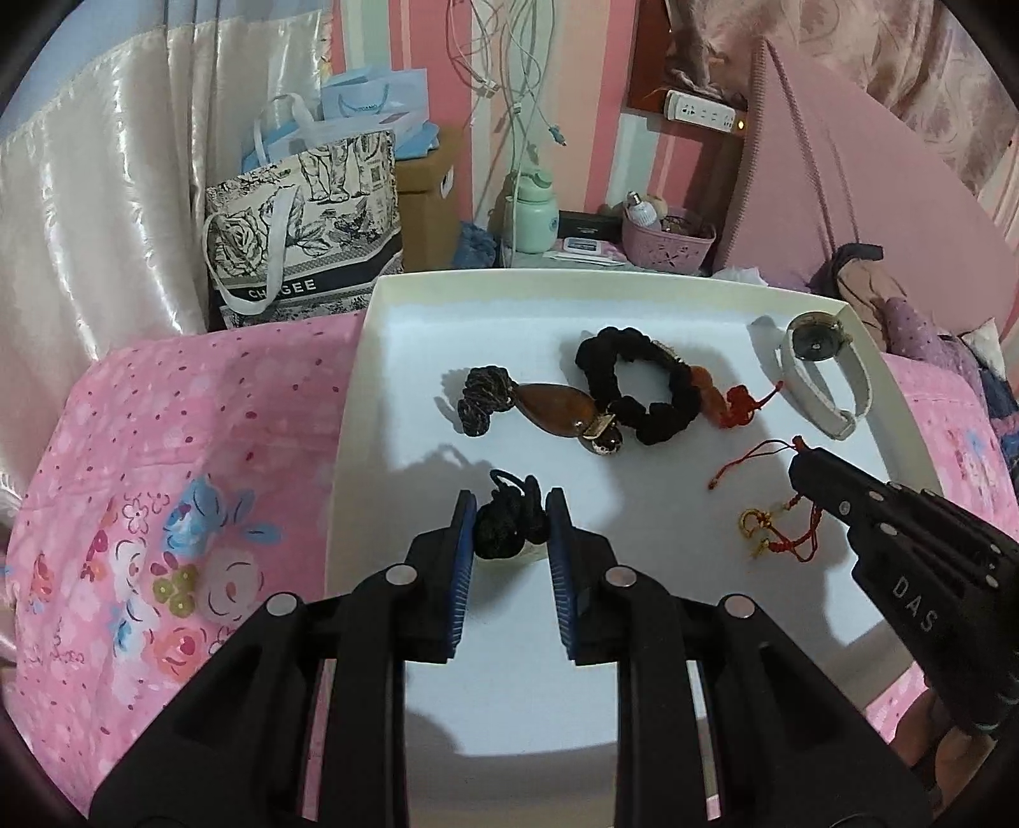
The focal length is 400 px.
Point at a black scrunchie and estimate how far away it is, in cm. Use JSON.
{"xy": [656, 423], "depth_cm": 16.7}
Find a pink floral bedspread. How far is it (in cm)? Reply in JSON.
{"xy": [178, 499], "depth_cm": 13.0}
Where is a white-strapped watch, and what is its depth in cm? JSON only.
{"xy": [815, 337], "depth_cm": 19.0}
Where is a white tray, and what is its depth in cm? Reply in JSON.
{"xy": [511, 731], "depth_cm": 10.7}
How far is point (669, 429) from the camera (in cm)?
16.8
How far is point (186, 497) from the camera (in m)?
0.129
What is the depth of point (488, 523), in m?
0.120
